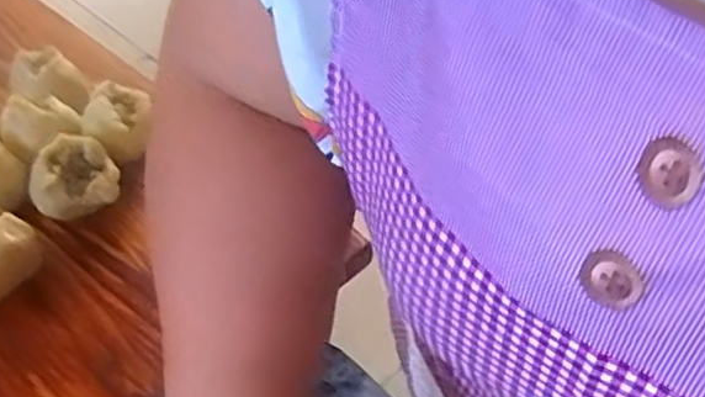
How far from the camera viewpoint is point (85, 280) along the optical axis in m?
0.672

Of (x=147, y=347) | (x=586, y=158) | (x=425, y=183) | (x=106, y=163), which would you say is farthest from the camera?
(x=106, y=163)

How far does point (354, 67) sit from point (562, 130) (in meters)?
0.079

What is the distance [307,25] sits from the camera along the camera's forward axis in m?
0.284

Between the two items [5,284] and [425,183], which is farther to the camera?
[5,284]

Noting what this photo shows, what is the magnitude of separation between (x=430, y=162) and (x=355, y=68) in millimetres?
48

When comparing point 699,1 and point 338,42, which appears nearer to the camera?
point 699,1

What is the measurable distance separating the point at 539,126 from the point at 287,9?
109 mm

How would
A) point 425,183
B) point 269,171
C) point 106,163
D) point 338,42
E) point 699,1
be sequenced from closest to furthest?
1. point 699,1
2. point 425,183
3. point 338,42
4. point 269,171
5. point 106,163

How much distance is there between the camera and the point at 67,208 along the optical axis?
2.262 ft

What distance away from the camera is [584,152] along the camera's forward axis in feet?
0.745

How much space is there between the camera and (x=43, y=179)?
0.676m

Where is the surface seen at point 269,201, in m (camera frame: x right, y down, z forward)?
(-0.038, 0.001, 0.366)

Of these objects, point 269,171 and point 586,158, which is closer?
point 586,158

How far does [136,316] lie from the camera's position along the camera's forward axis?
0.663 meters

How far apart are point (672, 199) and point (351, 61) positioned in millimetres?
124

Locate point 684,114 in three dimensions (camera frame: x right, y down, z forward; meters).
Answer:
(0.088, -0.022, 0.212)

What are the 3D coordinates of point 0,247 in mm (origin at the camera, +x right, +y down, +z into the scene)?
(-282, 39, 637)

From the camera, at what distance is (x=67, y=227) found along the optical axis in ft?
2.268

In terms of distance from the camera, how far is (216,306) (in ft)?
1.201

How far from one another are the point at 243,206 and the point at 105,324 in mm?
334

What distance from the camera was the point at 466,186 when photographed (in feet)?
0.798

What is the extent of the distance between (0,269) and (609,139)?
1.811 feet
